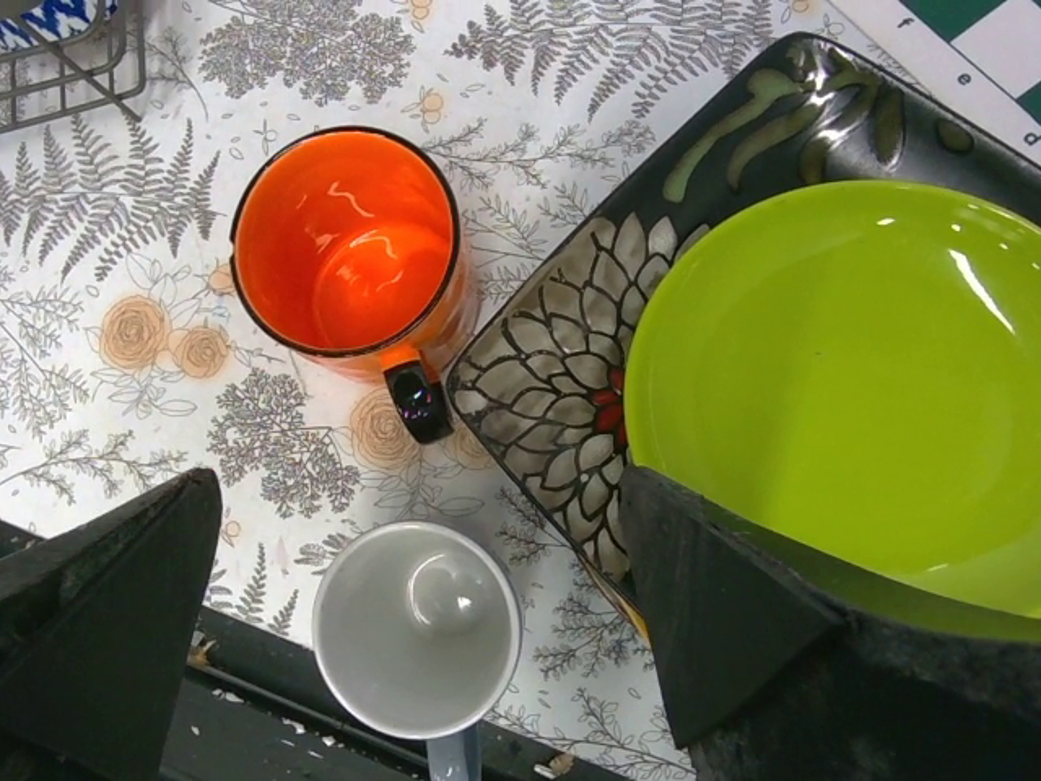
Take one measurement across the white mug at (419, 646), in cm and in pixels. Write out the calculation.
Physical size ≈ 6.8 cm
Edges: (313, 610), (511, 678)
Size in pixels = √((511 - 313)² + (678 - 610)²) = 209 px
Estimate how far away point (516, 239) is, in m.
0.333
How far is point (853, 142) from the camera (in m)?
0.246
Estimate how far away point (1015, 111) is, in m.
0.298
